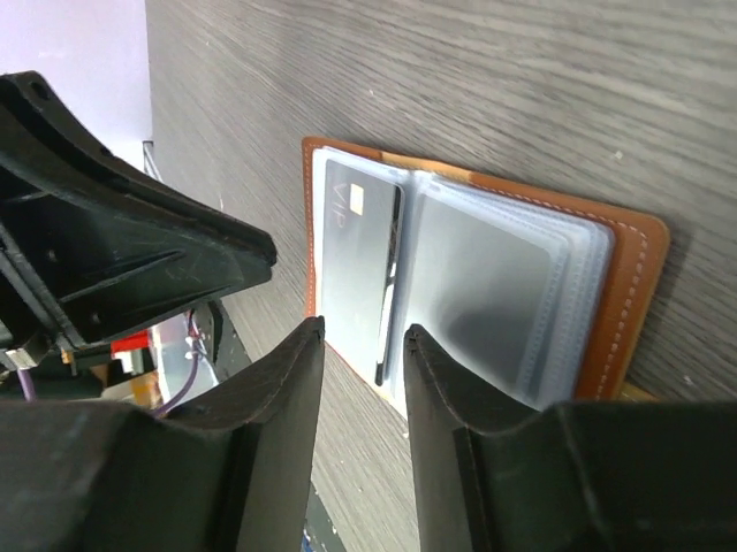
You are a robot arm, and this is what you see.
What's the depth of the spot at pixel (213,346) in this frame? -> Somewhere near 45.8 cm.
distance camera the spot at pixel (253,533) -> About 7.4 cm from the camera.
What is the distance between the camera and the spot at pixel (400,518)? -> 21.2 cm, roughly.
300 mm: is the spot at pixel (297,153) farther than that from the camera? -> no
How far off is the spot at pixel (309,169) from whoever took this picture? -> Approximately 22.7 cm.
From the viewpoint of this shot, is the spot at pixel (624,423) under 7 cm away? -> yes
